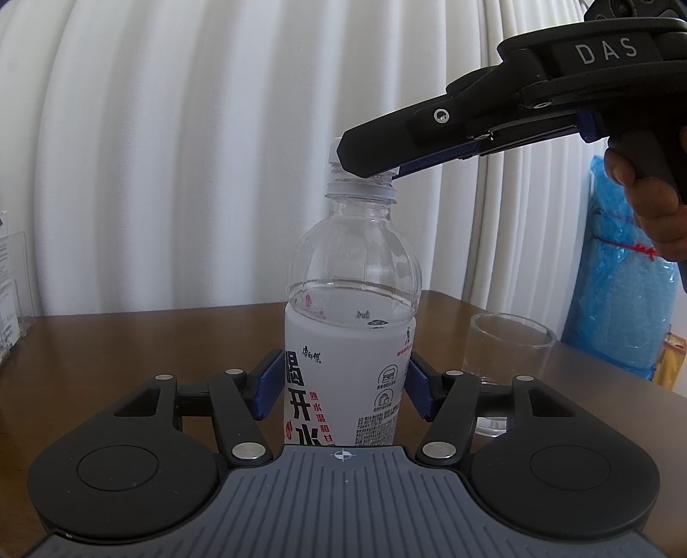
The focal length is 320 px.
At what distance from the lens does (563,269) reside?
0.829 metres

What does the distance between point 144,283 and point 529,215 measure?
0.808 meters

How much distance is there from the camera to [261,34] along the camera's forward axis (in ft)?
1.298

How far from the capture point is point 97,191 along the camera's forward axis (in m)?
0.352

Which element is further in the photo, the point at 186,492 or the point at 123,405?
the point at 123,405

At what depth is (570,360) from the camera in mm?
374

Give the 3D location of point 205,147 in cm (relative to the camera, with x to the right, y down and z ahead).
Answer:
(-20.2, -20.7, 41.5)

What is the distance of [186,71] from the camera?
14.47 inches

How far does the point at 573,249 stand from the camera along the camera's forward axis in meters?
0.841

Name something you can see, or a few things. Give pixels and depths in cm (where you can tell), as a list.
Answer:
- blue plastic bag [622, 292]
- empty clear glass [508, 343]
- clear water bottle [350, 300]
- brown table [150, 335]: 34.7 cm

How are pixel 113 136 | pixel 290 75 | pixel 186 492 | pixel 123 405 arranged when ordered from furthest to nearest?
1. pixel 290 75
2. pixel 113 136
3. pixel 123 405
4. pixel 186 492

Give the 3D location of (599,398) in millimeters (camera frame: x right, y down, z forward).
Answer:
(304, 130, 276)

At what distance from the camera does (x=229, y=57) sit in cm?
38.2

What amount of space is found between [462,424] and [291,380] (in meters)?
0.078

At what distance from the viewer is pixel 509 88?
0.241 feet

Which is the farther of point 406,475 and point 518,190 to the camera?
point 518,190

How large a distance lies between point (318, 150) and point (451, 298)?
384 millimetres

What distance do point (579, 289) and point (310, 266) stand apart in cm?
117.0
